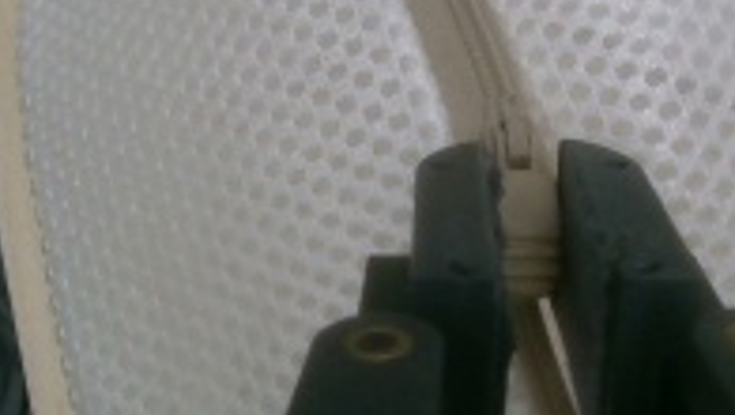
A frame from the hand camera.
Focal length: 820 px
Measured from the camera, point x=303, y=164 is 109 mm away.
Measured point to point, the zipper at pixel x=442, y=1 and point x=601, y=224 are 50 mm apart.
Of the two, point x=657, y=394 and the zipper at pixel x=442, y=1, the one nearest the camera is point x=657, y=394.
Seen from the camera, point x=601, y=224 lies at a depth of 82 mm.
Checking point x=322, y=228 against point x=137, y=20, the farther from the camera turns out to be point x=137, y=20.
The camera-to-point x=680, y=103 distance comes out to 115 mm.
